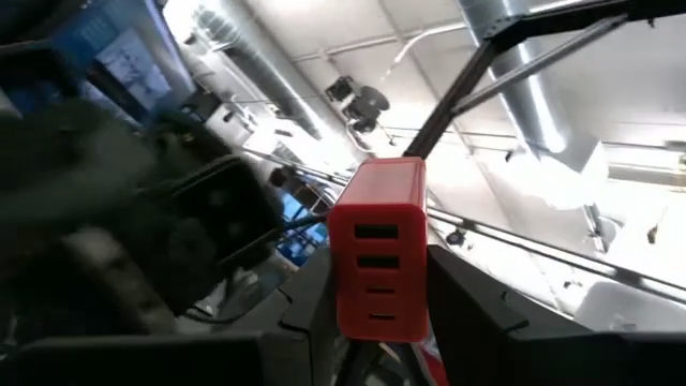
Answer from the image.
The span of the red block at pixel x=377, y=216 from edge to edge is 26 mm.
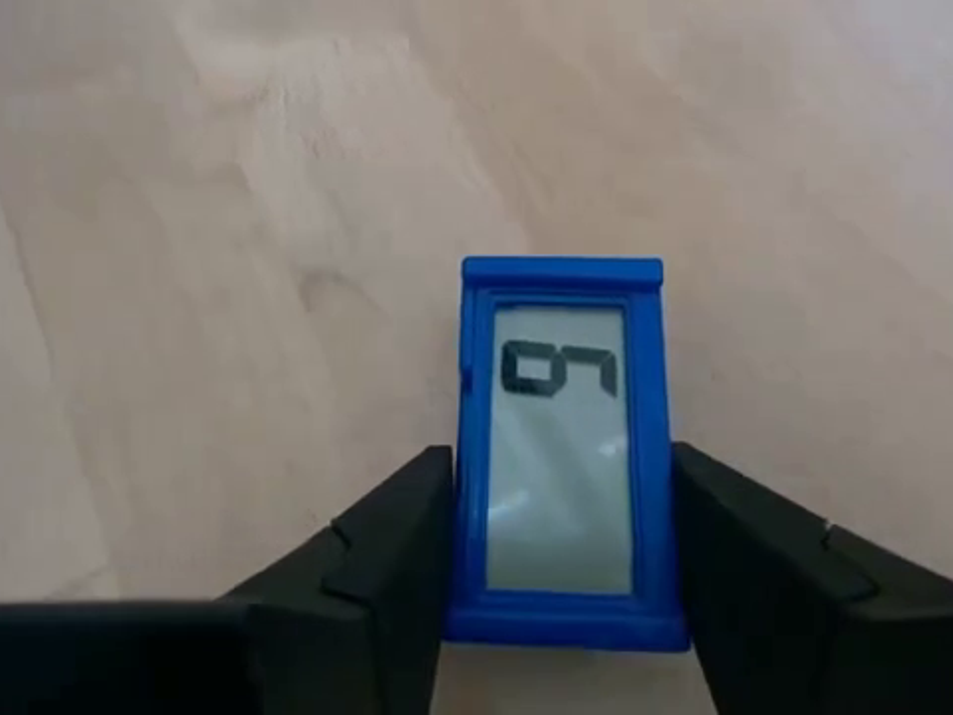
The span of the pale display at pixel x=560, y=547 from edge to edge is 21 mm.
